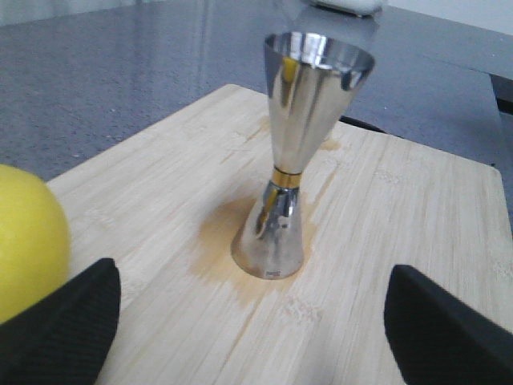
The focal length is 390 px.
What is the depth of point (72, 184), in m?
0.245
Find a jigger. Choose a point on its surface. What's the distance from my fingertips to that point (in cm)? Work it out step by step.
Where the fingertips would meet: at (255, 288), depth ≈ 11.6 cm
Jigger: at (316, 72), depth ≈ 14.6 cm
Ahead = object depth − fingertip depth = 14.6 − 11.6 = 3.0 cm
Right of the fingertips ≈ 2.2 cm
Down from the fingertips ≈ -7.1 cm
Straight-line distance = √(ahead² + right² + down²) = √(3.0² + 2.2² + (-7.1)²) = 8.0 cm
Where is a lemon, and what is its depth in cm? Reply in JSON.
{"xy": [34, 234], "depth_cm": 13.6}
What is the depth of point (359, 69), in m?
0.151
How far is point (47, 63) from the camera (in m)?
0.434
